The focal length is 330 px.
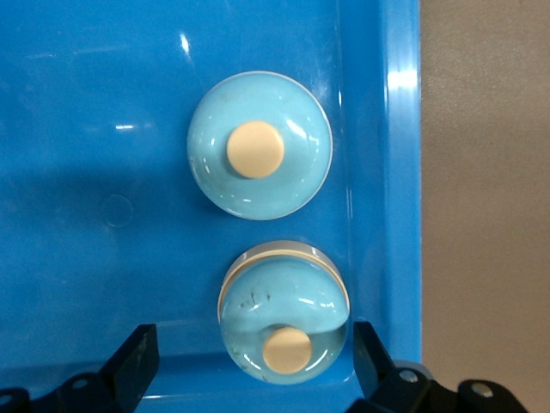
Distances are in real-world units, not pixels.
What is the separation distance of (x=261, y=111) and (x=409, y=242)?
7.7 centimetres

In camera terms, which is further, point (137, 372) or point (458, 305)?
point (458, 305)

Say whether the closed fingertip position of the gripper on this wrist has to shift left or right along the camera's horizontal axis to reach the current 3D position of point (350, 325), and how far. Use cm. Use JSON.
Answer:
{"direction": "right", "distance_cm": 4.9}

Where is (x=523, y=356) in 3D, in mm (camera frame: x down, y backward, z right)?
(81, -180, 135)

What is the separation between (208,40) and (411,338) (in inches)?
6.18

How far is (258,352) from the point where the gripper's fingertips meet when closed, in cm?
2.9

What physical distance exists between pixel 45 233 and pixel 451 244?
0.674ft

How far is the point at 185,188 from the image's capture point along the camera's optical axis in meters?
0.161

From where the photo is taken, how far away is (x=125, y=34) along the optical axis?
5.77 inches

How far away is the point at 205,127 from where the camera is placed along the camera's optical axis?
0.400 ft

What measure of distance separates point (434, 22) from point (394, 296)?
121mm

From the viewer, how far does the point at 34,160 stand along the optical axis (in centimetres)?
15.9

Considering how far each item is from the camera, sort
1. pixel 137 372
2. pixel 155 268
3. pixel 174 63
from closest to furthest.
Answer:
1. pixel 137 372
2. pixel 174 63
3. pixel 155 268

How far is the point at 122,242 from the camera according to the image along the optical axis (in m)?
0.167

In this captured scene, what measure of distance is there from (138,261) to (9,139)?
84 mm

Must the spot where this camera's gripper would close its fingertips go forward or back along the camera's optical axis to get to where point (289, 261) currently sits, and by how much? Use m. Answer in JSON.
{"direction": "back", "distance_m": 0.021}

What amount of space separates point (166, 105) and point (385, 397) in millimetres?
143

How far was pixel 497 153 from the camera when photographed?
0.517 ft

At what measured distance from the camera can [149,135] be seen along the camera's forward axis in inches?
6.13

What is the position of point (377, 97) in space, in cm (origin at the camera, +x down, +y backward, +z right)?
(-4.2, -12.5, 3.8)

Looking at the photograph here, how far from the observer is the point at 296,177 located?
125mm

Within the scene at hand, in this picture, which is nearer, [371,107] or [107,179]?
[371,107]

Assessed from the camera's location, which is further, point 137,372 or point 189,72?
point 189,72

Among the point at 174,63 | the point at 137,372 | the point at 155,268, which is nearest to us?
the point at 137,372

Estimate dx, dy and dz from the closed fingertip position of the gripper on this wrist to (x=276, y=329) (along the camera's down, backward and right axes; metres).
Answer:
(-0.011, 0.032, 0.011)

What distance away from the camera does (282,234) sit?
6.50 inches

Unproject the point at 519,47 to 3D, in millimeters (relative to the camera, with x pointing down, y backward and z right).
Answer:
(-72, -148, 109)
